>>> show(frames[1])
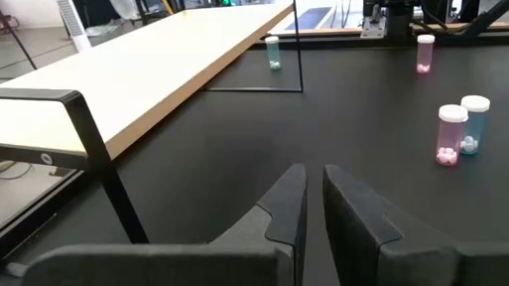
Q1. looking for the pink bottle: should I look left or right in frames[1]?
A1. Right

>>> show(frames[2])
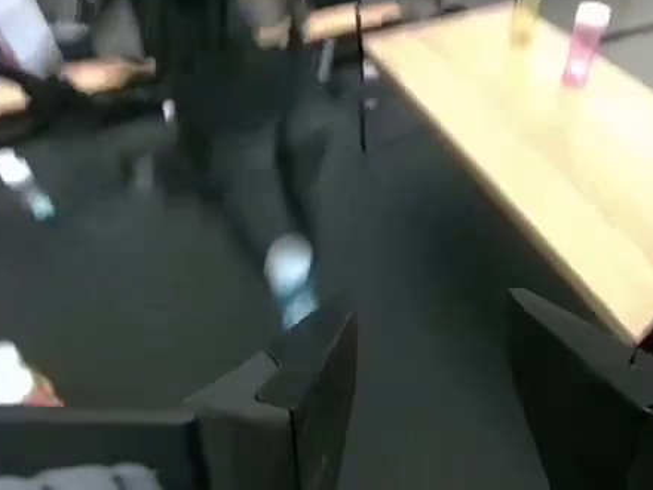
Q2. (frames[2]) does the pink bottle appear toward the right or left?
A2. Right

